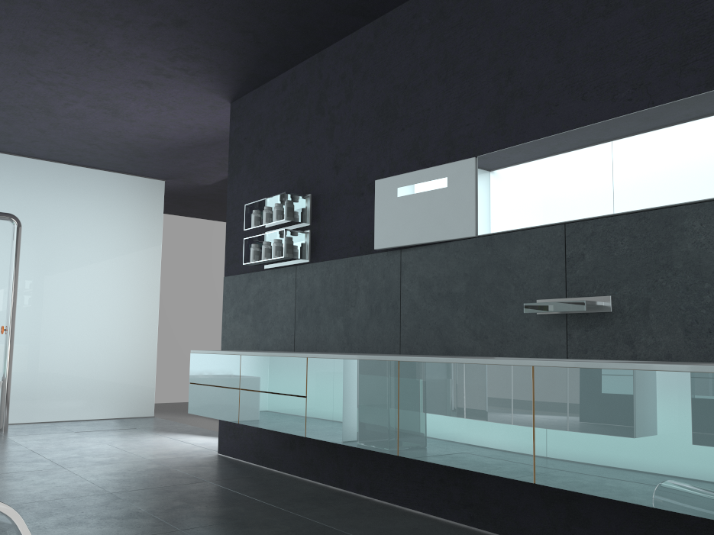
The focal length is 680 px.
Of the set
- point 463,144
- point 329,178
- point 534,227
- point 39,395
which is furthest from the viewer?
point 39,395

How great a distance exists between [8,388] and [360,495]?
568cm

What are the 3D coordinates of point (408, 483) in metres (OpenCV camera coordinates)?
(0.36, 1.53, 4.78)

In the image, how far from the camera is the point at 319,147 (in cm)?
602

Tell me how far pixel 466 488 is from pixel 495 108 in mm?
2468

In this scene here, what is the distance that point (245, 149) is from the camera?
712 cm

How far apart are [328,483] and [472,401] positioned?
2.50 meters

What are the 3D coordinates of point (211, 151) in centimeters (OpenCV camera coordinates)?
(-201, -160, 934)

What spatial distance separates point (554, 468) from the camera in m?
2.99

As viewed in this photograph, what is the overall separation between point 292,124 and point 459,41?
84.6 inches

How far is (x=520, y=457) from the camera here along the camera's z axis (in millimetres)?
3141

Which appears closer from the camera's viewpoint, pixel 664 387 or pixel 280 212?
pixel 664 387

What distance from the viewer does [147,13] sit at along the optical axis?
5480 mm

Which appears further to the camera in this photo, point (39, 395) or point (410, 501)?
point (39, 395)

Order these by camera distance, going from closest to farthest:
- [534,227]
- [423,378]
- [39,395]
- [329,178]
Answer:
[423,378] → [534,227] → [329,178] → [39,395]

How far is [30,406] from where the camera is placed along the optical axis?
947cm

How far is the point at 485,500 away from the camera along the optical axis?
4219 mm

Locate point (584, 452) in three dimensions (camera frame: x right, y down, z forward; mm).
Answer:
(971, 788, 2883)

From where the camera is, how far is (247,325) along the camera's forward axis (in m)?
6.73

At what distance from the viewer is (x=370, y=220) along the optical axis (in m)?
5.36

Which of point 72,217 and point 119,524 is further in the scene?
point 72,217

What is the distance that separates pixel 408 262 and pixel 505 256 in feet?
2.92

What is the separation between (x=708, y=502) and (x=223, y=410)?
383 centimetres
